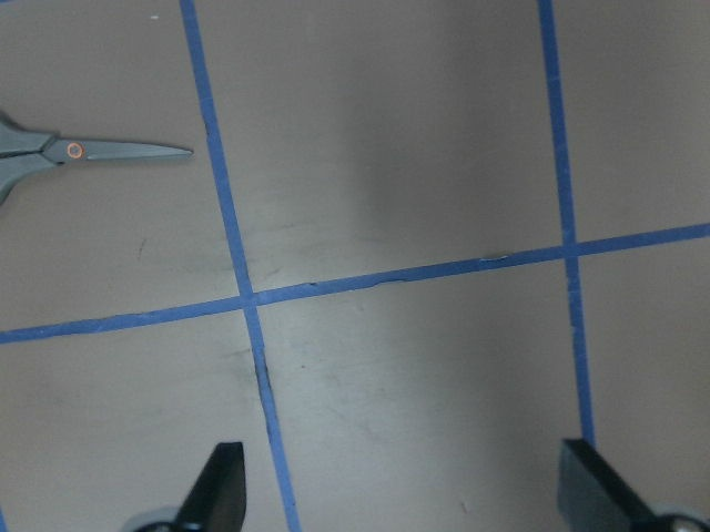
<question>Range to the spot at pixel (447,431)?</question>
<answer>~15.8 inches.</answer>
<question>Range to the spot at pixel (555,79)?</question>
<answer>~14.0 inches.</answer>
<question>Range to the spot at pixel (241,489)?</question>
<answer>~5.6 inches.</answer>
<question>Range to the spot at pixel (425,244)?</question>
<answer>~14.8 inches.</answer>
<question>Range to the spot at pixel (294,180)?</question>
<answer>~14.6 inches.</answer>
<question>Range to the spot at pixel (231,466)?</question>
<answer>~5.2 inches.</answer>
<question>How far is the spot at pixel (231,466) from the spot at pixel (555,79)?</question>
<answer>~13.2 inches.</answer>
<question>Is the gap between the camera and the spot at pixel (403,481) smaller than 40 inches? Return a boolean.</question>
<answer>True</answer>
